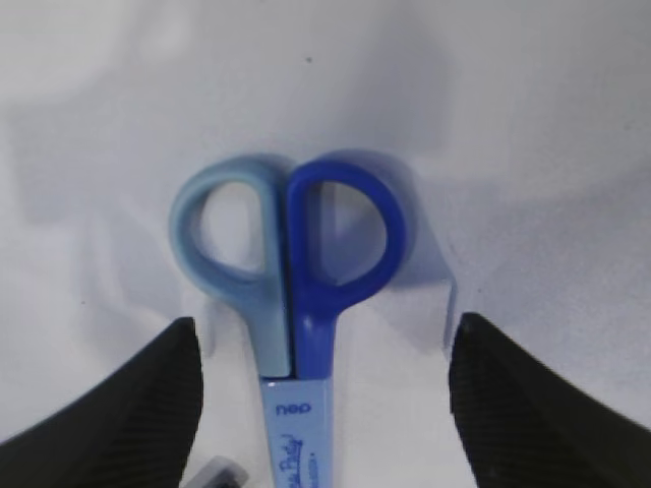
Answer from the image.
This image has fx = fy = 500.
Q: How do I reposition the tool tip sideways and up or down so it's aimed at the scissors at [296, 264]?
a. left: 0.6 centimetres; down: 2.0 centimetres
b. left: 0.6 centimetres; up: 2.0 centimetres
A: b
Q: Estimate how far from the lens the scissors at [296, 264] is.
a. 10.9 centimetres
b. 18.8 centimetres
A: a
